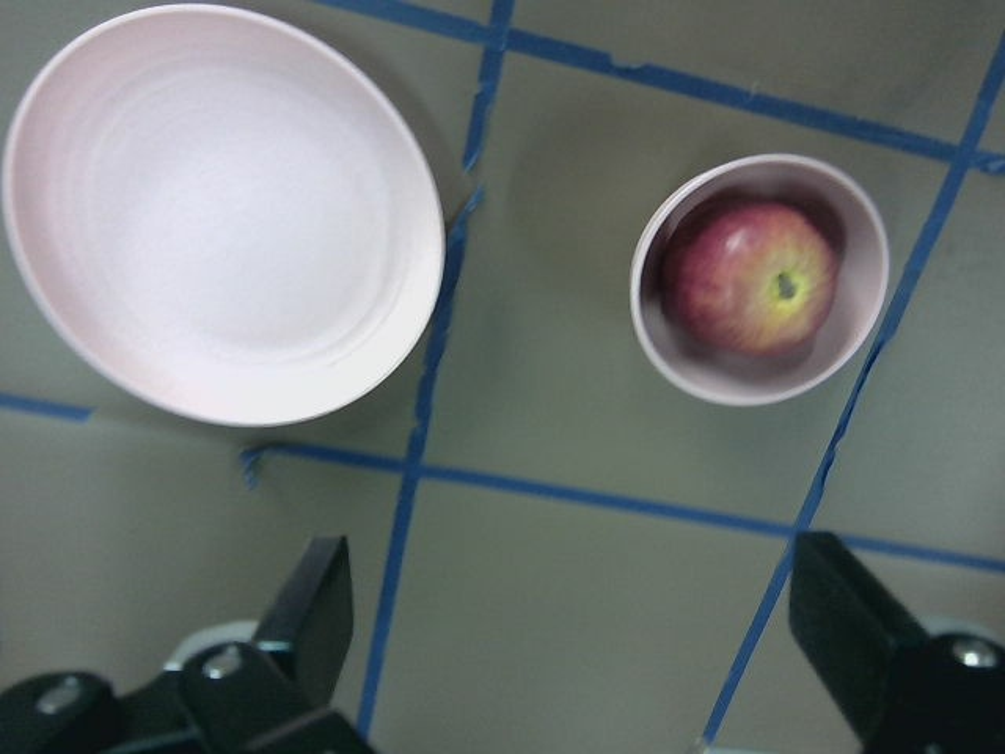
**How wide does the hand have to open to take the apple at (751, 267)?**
Looks like 0.076 meters.

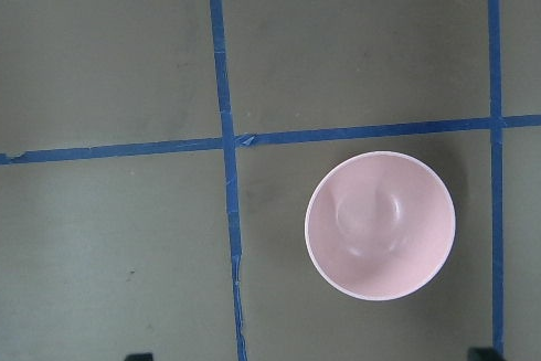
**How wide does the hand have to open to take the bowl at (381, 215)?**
Looks like 0.117 meters.

